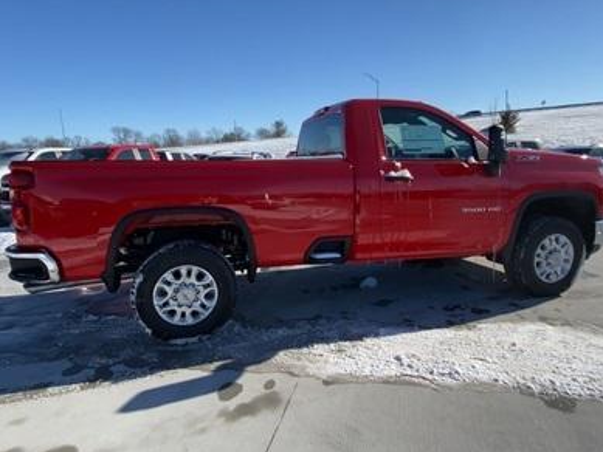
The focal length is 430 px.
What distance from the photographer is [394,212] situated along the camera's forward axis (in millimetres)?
4021

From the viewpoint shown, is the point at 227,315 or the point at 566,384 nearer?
the point at 566,384

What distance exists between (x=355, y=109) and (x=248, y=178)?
4.12ft

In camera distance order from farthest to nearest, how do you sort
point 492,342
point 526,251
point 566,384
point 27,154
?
1. point 27,154
2. point 526,251
3. point 492,342
4. point 566,384

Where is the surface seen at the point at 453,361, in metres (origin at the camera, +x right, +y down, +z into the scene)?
(1.15, 1.02, 3.31)

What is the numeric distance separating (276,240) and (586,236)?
3574 mm

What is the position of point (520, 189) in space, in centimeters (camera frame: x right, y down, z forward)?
(223, -38, 442)

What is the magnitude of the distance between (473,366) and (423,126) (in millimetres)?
2261

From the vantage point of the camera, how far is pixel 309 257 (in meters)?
3.92

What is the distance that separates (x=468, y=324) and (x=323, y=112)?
2575 mm

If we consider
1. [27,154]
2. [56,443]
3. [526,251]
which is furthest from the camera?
[27,154]

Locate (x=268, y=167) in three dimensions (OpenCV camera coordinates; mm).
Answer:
(-282, -507, 3654)

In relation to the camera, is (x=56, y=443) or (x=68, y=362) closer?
(x=56, y=443)

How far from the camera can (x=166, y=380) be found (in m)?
3.09

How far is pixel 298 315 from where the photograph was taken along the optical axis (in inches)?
169

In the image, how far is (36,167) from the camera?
3.25 m

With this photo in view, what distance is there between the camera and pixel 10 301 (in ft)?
16.1

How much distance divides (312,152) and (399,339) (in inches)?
84.8

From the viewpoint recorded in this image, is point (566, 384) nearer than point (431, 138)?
Yes

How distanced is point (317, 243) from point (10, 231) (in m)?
8.34

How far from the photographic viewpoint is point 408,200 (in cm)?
403

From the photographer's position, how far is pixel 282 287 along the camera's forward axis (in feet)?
17.1

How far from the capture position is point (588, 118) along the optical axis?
5654 centimetres
